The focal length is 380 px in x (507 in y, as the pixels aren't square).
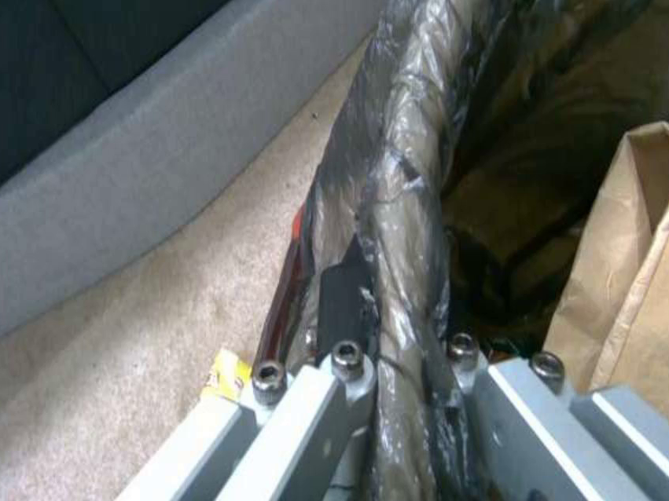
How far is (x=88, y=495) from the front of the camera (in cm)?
49.8

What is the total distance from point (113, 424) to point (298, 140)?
445 millimetres

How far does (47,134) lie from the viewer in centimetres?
46.4

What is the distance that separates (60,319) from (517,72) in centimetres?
71.5

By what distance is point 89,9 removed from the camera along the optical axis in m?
0.43

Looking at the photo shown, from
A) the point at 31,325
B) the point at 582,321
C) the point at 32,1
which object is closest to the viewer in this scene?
the point at 582,321

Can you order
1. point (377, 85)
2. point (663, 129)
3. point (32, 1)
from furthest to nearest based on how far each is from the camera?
point (32, 1)
point (663, 129)
point (377, 85)

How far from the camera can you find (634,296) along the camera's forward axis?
0.20 meters

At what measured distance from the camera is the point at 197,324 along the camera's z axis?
581 millimetres

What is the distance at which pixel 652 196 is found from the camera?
0.22 m

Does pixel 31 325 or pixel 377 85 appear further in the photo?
pixel 31 325

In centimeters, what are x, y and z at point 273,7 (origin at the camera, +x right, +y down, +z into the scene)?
(-8.8, -26.6, 57.1)

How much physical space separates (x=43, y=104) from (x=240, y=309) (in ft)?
1.01

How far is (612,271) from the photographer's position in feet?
0.73

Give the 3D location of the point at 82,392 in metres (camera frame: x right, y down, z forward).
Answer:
(-0.373, 0.158, 0.565)

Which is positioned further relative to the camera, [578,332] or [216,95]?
[216,95]

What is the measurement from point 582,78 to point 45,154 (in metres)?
0.56

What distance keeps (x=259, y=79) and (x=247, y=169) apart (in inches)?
5.01

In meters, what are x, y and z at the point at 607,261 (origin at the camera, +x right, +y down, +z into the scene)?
(0.157, 0.005, 0.226)

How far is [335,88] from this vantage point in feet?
2.42

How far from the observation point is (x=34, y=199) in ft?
1.59

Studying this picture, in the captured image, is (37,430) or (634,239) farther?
(37,430)

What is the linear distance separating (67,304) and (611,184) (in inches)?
29.17
